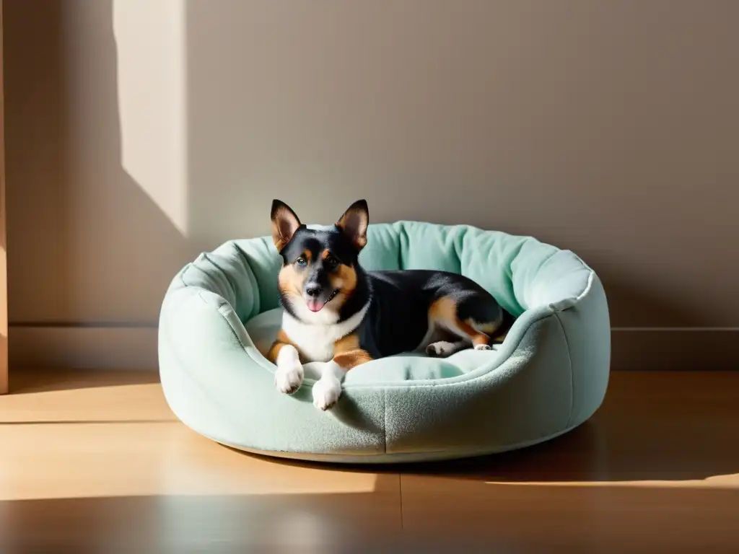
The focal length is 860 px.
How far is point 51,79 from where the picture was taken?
3.56 metres

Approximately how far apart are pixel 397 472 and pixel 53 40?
2.37 meters

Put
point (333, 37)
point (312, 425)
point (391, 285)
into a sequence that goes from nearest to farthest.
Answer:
point (312, 425), point (391, 285), point (333, 37)

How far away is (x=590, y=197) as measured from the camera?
12.1 ft

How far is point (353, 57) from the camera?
3.60m

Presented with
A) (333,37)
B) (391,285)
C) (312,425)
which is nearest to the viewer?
(312,425)

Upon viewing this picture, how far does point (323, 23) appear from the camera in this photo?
357cm

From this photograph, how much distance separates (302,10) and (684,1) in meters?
1.59

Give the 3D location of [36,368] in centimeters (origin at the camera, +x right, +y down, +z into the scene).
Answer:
(-141, 39, 362)

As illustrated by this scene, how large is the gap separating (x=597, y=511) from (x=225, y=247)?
1.85 m

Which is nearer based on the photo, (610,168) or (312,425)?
(312,425)

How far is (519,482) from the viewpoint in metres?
2.28

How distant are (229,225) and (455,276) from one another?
1.07m

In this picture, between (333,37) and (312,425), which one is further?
(333,37)

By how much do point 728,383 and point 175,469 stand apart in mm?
2263

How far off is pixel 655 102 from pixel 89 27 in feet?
7.86

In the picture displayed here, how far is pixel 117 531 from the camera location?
6.40 ft

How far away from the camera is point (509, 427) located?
2340mm

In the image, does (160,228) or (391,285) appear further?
(160,228)

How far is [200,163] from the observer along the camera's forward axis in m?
3.63

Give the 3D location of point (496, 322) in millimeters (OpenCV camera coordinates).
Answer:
(449, 162, 3033)

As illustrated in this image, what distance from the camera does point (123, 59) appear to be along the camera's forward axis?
357cm

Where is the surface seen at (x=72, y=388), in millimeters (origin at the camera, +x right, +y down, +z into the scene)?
(-1133, 425, 3266)
